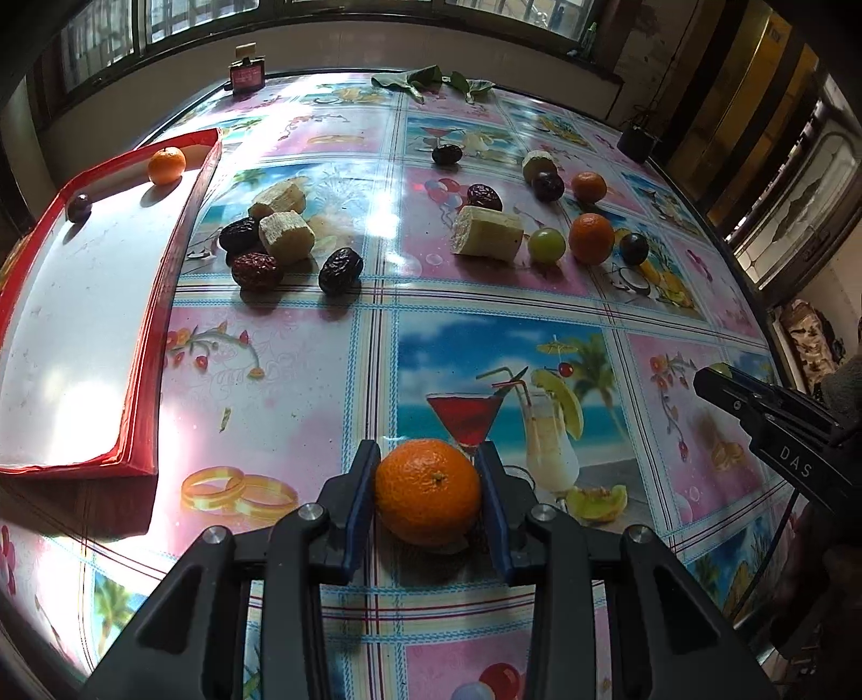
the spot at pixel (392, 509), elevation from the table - 0.03 m
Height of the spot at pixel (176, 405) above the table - 0.00 m
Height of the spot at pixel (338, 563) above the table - 0.05 m
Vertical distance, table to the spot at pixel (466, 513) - 0.03 m
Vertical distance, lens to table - 0.13 m
